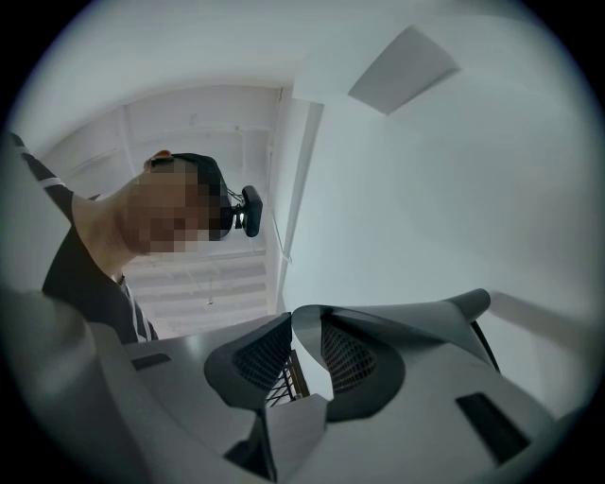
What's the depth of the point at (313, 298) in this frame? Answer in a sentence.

In camera coordinates, the point at (313, 298) has a depth of 0.890 meters.

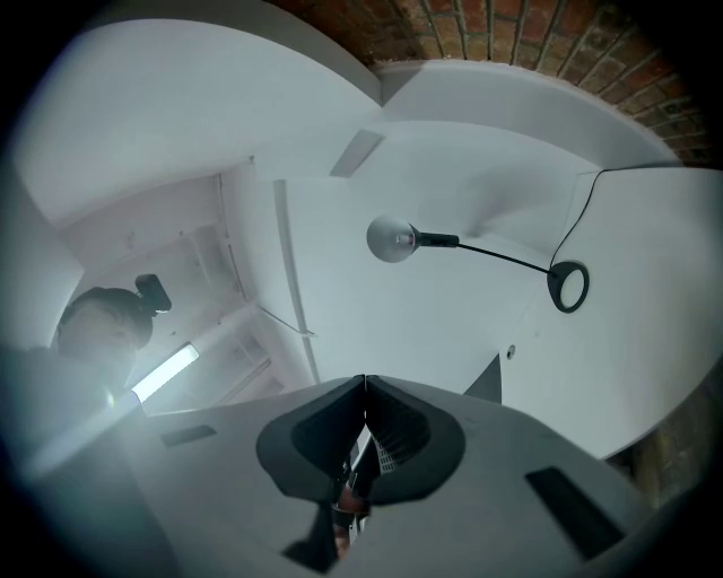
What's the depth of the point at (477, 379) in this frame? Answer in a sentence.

In camera coordinates, the point at (477, 379) has a depth of 0.765 meters.

